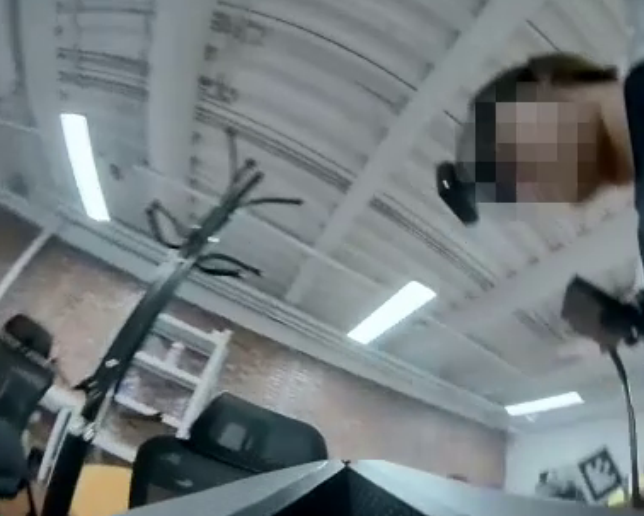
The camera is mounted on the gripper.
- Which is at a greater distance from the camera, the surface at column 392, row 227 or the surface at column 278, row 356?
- The surface at column 278, row 356
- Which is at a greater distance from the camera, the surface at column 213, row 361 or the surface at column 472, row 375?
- The surface at column 472, row 375
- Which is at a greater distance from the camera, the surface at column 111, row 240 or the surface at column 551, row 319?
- The surface at column 111, row 240
